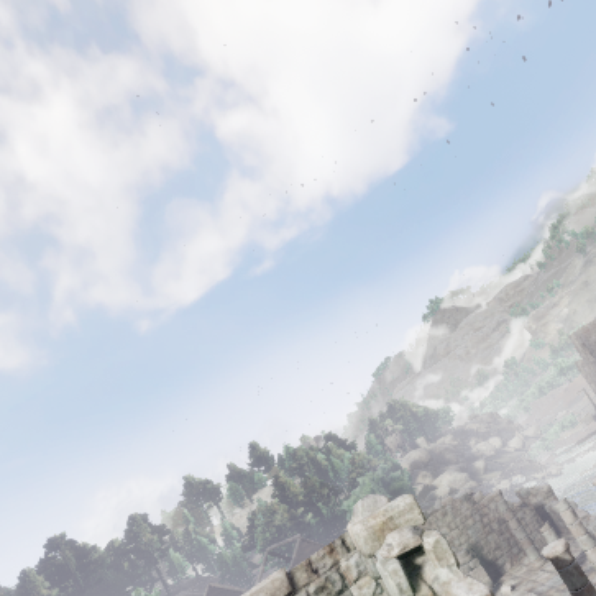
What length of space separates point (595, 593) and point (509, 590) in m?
13.4

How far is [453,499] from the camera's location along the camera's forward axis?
84.3 feet

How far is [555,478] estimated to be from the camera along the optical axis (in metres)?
55.1

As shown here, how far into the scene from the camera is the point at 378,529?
17.7 ft

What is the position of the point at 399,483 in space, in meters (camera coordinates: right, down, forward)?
(13.28, 24.19, 63.78)

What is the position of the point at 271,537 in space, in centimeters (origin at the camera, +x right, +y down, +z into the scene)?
(-347, 3378, 7017)

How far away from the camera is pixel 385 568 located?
4.69m

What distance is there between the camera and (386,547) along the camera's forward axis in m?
4.94

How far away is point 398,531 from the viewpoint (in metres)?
5.14

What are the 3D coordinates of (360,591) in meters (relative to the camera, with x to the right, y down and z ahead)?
(0.94, 4.45, 7.26)

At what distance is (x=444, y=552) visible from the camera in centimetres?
472

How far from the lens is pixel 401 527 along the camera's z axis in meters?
5.21

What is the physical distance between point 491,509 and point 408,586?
24302 mm

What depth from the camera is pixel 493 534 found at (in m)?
24.8

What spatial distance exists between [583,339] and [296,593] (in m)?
76.2
